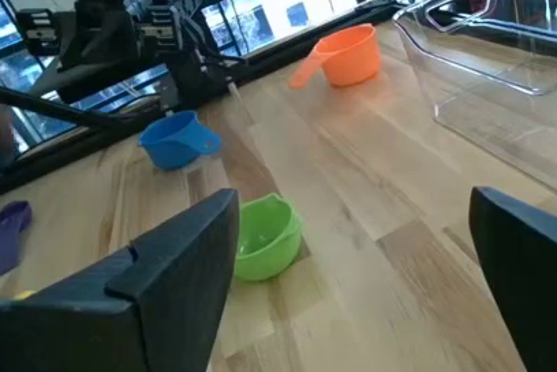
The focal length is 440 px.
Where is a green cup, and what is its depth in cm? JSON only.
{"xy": [270, 224], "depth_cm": 36.0}
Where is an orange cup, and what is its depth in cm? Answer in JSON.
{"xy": [346, 54], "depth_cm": 56.3}
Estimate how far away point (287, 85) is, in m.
0.67
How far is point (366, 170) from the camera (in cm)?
40.9
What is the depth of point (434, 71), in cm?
54.2
